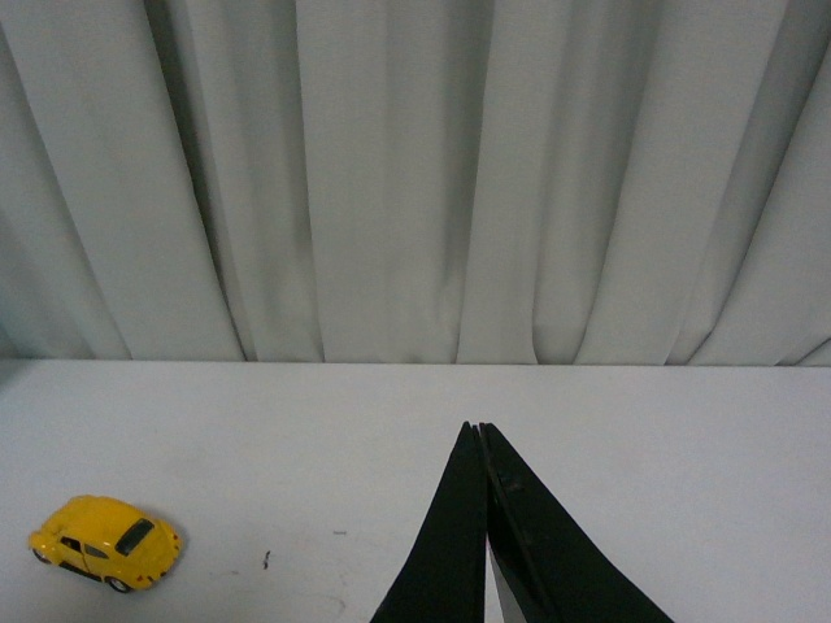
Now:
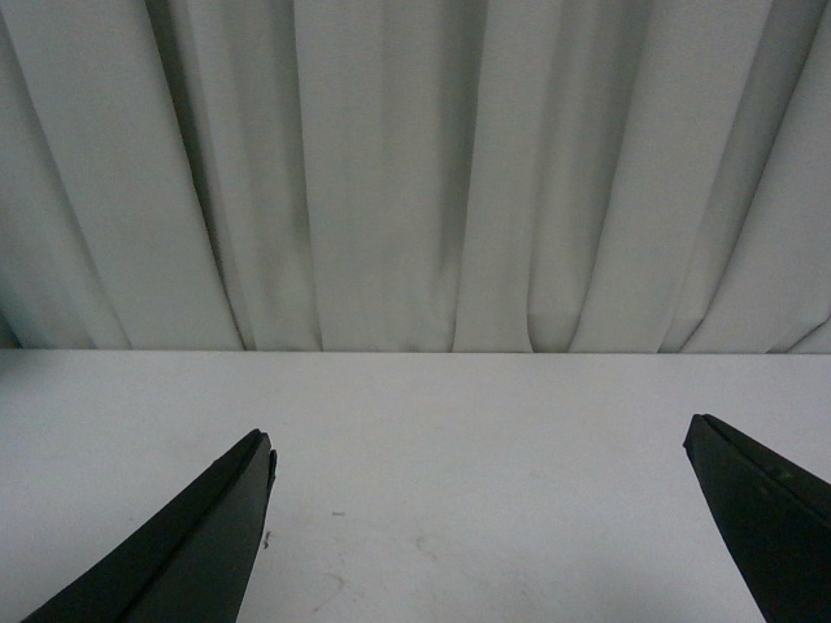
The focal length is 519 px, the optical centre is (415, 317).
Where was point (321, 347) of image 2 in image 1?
[323, 358]
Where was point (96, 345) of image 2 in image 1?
[95, 356]
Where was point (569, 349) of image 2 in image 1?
[575, 361]
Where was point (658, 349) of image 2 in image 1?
[666, 362]
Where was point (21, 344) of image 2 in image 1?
[19, 354]
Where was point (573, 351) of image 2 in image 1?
[579, 362]
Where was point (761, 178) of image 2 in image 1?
[772, 189]
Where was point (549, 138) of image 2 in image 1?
[556, 147]
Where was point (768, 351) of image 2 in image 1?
[776, 363]
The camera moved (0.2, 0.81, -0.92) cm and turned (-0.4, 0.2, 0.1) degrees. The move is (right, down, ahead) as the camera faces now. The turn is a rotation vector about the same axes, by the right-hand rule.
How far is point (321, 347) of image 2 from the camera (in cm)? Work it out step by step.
In image 1: (323, 358)
Lens distortion: small
Without the rotation = (323, 358) rotated by (0.4, -0.2, -0.1) degrees = (321, 355)
Disparity in y = 355 - 347 = 8 px, too small to triangulate
Depth by eye ≈ 59.6 cm
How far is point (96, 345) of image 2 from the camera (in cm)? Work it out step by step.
In image 1: (95, 356)
Lens distortion: small
Without the rotation = (95, 356) rotated by (0.4, -0.2, -0.1) degrees = (93, 353)
Disparity in y = 353 - 345 = 8 px, too small to triangulate
Depth by eye ≈ 60.7 cm
